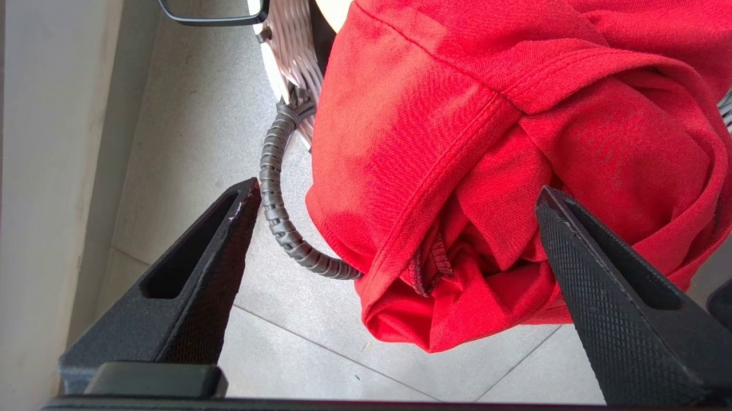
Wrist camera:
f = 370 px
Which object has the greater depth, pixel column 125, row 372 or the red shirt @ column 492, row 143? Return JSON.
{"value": "red shirt @ column 492, row 143"}
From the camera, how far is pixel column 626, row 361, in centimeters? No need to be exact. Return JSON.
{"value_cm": 8}
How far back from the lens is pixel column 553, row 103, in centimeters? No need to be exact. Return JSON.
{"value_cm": 13}
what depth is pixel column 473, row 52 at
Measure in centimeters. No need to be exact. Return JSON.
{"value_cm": 15}
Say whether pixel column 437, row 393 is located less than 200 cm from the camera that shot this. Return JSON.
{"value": true}
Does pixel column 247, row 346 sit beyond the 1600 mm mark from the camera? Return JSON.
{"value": false}
